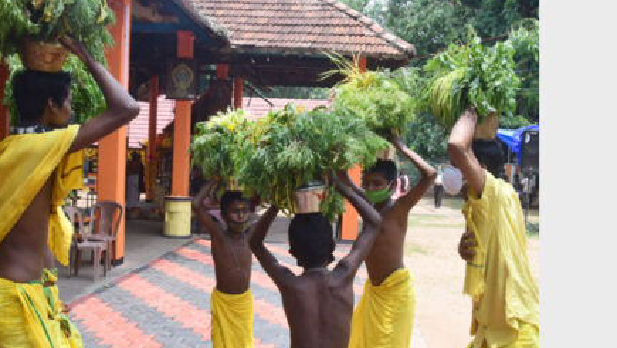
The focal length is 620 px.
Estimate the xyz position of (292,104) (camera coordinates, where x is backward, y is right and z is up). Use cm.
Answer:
(-316, -8, 35)

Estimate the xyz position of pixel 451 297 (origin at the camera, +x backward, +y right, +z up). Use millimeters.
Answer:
(-9756, 2197, -1903)

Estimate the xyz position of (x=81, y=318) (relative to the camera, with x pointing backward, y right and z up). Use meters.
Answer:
(-6.63, -2.50, -1.59)

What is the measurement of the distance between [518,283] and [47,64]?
232cm

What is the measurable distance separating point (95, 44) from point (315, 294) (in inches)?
58.9

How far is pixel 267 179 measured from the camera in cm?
301

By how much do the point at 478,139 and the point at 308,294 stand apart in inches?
47.8

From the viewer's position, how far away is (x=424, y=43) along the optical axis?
2135 cm

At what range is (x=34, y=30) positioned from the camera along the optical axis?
8.19 ft

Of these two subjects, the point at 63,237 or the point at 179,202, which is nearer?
the point at 63,237

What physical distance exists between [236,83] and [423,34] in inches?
299

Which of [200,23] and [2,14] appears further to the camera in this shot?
[200,23]

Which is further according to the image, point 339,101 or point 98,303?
point 98,303

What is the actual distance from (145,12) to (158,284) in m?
5.08

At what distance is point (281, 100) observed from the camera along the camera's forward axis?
29355mm

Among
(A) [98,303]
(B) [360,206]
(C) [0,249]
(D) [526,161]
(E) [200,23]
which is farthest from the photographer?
(D) [526,161]

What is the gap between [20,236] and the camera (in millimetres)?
2519

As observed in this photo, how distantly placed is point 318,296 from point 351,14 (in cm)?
1147

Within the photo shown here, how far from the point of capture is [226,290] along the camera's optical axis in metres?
3.95

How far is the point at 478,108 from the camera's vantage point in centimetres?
313

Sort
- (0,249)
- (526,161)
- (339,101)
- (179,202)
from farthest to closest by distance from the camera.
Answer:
(526,161)
(179,202)
(339,101)
(0,249)

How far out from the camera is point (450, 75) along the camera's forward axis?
3343 millimetres

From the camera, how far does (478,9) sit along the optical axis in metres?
19.7
